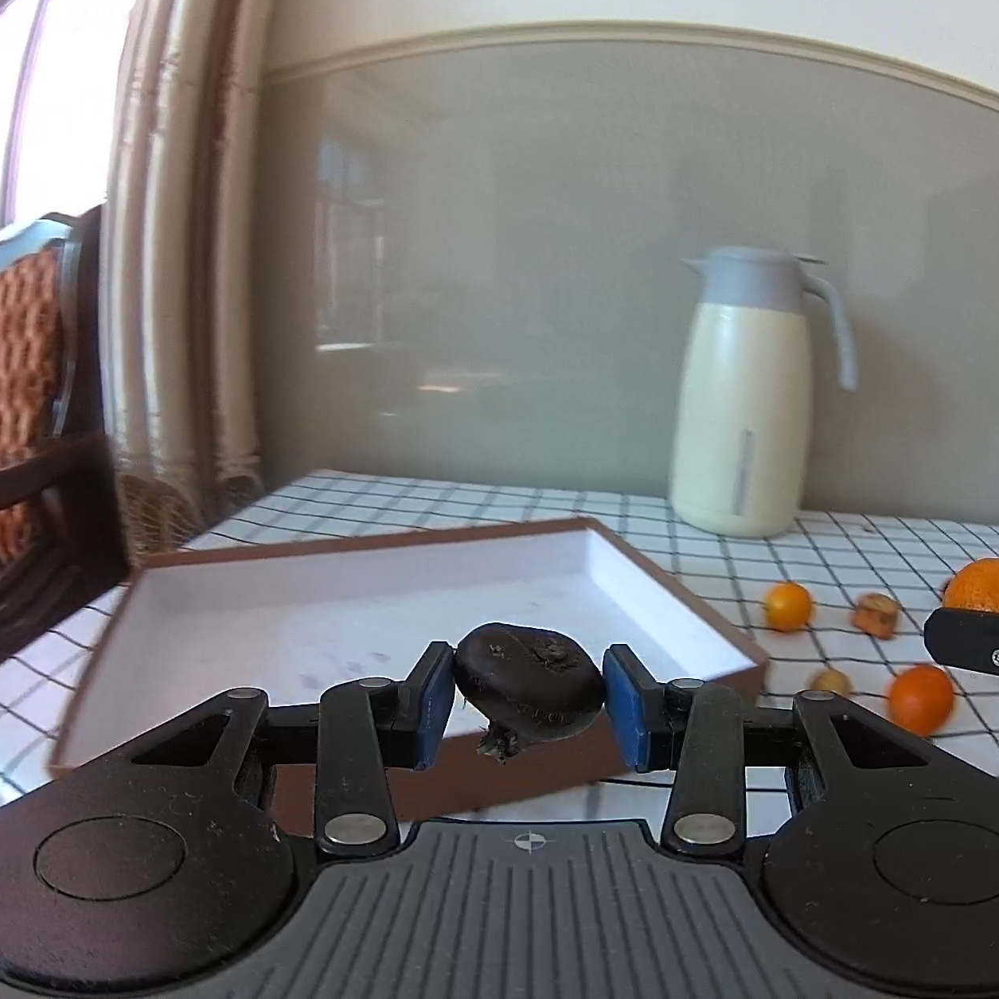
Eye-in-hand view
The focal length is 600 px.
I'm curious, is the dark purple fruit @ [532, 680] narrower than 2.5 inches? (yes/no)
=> yes
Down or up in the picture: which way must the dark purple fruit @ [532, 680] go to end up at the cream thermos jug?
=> up
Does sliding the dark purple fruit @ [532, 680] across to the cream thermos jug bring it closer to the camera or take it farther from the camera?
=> farther
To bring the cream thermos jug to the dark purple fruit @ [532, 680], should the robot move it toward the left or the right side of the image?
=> left
